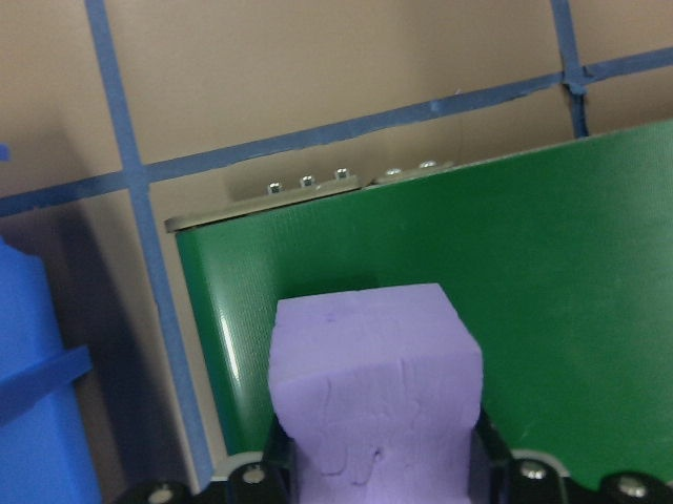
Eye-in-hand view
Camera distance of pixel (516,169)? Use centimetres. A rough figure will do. 20 centimetres from the camera.
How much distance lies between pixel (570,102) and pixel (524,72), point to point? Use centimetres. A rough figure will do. I'd say 3 centimetres.
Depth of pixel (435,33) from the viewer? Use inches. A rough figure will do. It's roughly 10 inches from the lens.
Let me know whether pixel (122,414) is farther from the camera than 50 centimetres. No
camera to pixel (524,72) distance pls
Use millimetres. Roughly 261 millimetres.
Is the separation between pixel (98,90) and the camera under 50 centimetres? Yes
